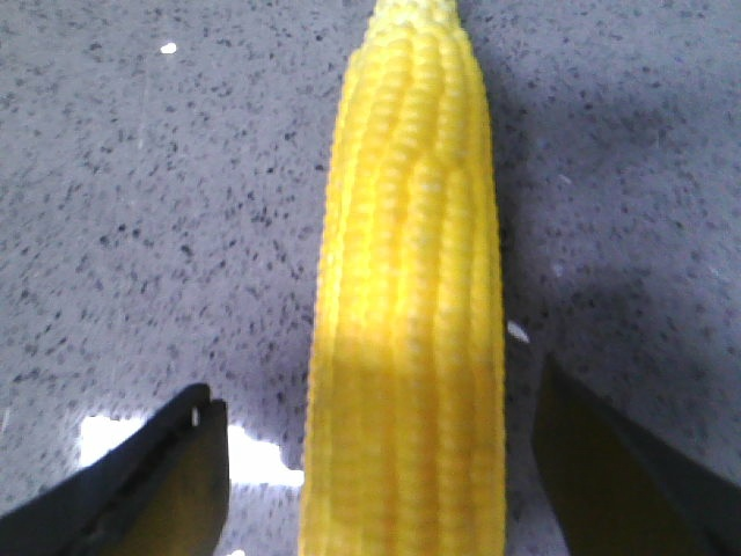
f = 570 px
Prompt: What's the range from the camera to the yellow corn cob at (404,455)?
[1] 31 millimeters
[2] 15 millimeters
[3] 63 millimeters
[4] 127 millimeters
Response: [4]

